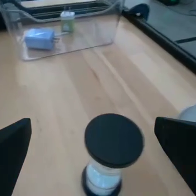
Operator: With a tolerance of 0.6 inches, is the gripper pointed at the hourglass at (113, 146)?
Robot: No.
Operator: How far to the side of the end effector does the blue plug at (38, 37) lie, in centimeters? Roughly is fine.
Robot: Left by 9 centimeters.
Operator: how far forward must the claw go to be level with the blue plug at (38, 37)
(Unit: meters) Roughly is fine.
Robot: 0.29 meters.
